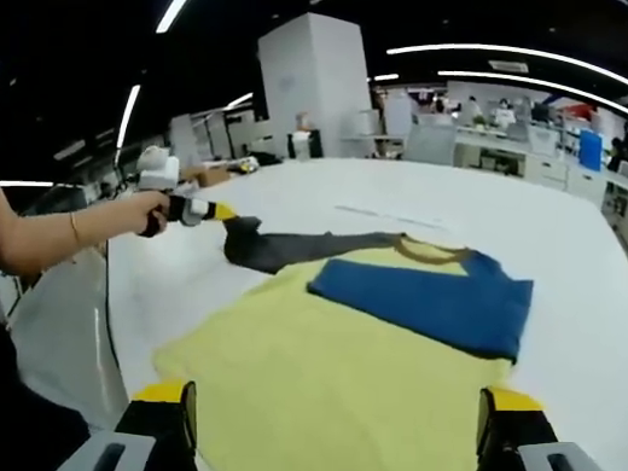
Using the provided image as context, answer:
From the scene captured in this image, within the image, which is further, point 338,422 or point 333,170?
point 333,170

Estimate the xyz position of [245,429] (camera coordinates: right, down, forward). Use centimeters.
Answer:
(-6.6, 17.0, 17.5)

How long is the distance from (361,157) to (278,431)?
3314mm

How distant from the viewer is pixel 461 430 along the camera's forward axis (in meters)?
0.135

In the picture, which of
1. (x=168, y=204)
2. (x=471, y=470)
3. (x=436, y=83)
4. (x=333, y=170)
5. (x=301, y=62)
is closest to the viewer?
(x=471, y=470)

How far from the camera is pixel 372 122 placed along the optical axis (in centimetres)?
253.1

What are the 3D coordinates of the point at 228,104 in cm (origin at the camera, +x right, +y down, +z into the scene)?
(-199.3, -309.4, 519.0)

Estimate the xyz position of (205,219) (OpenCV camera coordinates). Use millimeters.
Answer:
(-181, -31, 404)

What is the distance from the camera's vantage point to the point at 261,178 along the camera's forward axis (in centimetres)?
122.6

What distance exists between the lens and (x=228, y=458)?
0.148m

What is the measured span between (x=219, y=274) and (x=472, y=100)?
22.963 ft

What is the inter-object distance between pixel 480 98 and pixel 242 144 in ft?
19.026

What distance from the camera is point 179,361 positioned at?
259mm

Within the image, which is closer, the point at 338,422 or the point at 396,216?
the point at 338,422

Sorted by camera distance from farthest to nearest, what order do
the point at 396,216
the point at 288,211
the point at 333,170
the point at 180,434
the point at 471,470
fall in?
the point at 333,170 > the point at 288,211 > the point at 396,216 > the point at 471,470 > the point at 180,434

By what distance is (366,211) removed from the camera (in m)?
0.584

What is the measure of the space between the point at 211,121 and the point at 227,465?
21.272ft

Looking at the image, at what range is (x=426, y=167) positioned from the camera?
0.961 meters

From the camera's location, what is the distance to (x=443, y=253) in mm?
371

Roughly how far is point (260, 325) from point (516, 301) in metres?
0.323

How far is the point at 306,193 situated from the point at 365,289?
0.528 meters

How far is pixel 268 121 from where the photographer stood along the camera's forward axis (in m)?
3.360

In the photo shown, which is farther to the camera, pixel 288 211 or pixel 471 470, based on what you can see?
pixel 288 211
